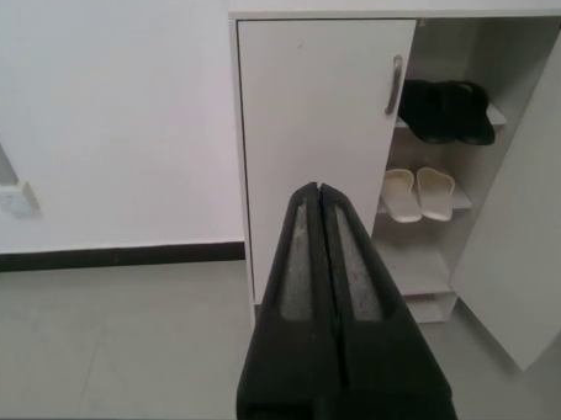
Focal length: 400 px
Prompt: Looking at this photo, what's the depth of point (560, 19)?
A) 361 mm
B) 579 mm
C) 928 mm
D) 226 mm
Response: B

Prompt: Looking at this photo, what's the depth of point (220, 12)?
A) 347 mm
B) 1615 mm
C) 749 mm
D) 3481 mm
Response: C

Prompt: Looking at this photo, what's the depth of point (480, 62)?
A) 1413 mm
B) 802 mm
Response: B

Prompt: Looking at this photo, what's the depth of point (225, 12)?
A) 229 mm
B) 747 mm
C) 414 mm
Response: B

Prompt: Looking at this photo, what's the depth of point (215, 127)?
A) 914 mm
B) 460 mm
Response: A

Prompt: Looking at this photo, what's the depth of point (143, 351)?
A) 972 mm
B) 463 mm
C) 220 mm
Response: A

